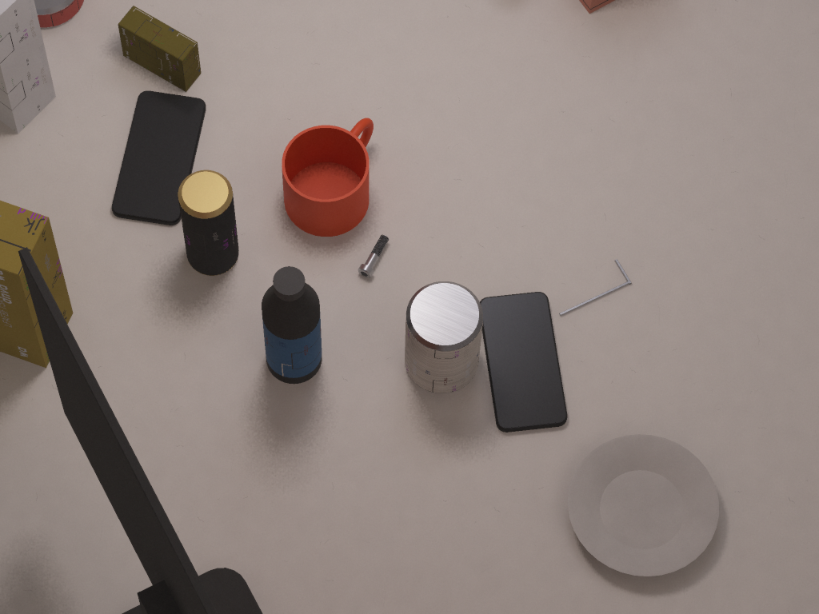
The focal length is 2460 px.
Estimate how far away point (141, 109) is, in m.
2.56
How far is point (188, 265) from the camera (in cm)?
249.2
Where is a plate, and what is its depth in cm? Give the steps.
Position in the image: (643, 505)
Endpoints: (568, 505), (718, 505)
Apparent size = 718 - 568 = 150 px
Actual size ≈ 14.5 cm
Depth = focal length · actual size / apparent size = 2460 · 14.5 / 150 = 237.8 cm
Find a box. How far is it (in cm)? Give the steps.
Position in the image: (159, 48)
Endpoints: (117, 24), (200, 72)
Apparent size = √((200 - 117)² + (72 - 24)²) = 96 px
Actual size ≈ 9.9 cm
Depth = focal length · actual size / apparent size = 2460 · 9.9 / 96 = 253.7 cm
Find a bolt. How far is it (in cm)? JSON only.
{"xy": [373, 257], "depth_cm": 248.5}
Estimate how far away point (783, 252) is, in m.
2.51
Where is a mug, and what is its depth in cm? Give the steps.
Position in the image: (327, 178)
Endpoints: (327, 125), (327, 236)
Apparent size = 236 - 125 = 111 px
Actual size ≈ 11.2 cm
Depth = focal length · actual size / apparent size = 2460 · 11.2 / 111 = 248.2 cm
